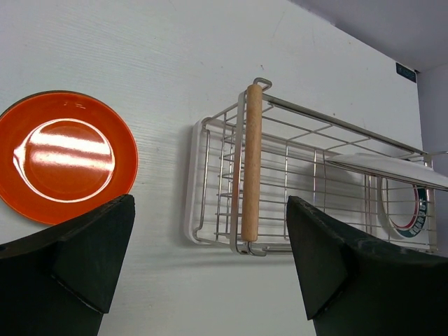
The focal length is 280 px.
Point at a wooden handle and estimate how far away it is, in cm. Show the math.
Position in the image: (253, 153)
Edge pixels: (249, 241), (255, 84)
Span in the image = √((255 − 249)² + (241 − 84)²) = 157 px
Physical span ≈ 14.4 cm
Depth = focal length × physical span ÷ span in the image = 280 × 14.4 ÷ 157 = 25.7 cm
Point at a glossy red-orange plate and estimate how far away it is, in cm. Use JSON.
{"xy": [68, 160], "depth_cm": 32.5}
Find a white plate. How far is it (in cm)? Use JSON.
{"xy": [403, 171], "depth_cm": 36.4}
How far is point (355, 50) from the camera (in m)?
0.666
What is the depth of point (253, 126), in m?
0.252
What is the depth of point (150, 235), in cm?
37.0
